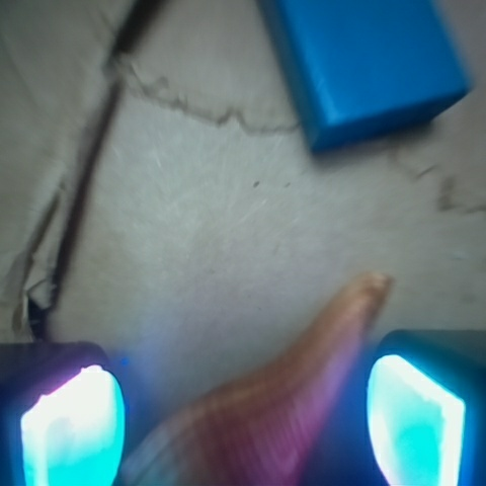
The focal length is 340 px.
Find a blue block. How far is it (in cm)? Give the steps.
Position in the image: (372, 66)
Opposite edges: (287, 80), (442, 25)
Span in pixels = √((442 - 287)² + (80 - 25)²) = 164 px
Physical span ≈ 3.0 cm
Depth = focal length × physical span / span in pixels = 340 × 3.0 / 164 = 6.2 cm
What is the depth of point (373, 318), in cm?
6.8
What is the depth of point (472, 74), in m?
0.070
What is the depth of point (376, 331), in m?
0.069
